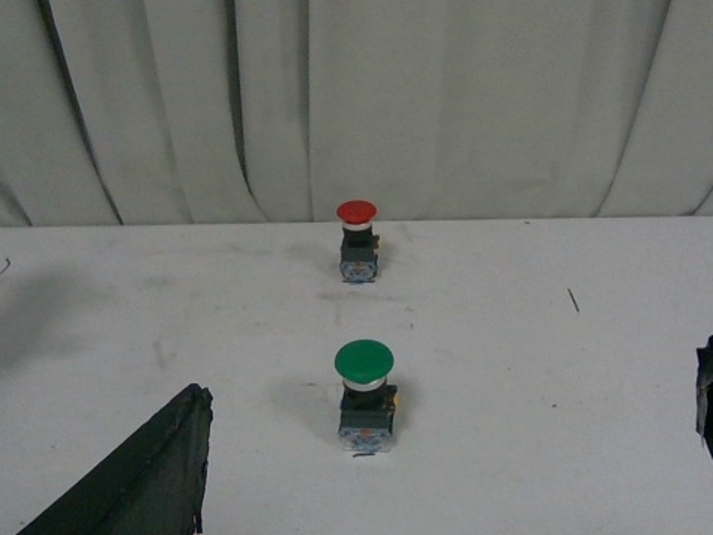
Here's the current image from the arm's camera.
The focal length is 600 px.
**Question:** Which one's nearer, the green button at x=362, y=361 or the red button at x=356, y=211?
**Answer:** green button

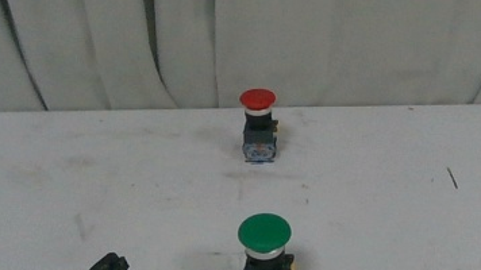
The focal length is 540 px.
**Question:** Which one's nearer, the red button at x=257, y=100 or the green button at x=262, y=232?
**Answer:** green button

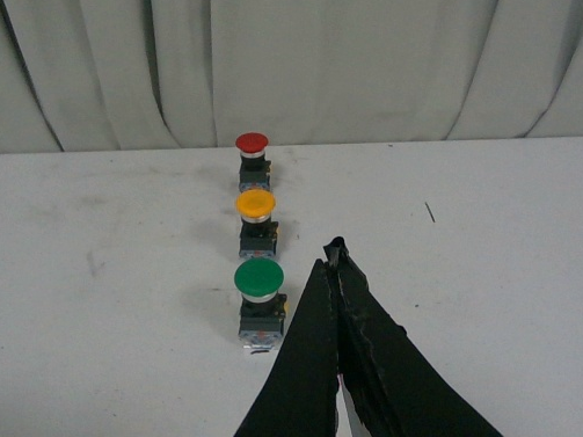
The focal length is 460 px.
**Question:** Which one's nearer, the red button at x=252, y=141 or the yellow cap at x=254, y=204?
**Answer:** yellow cap

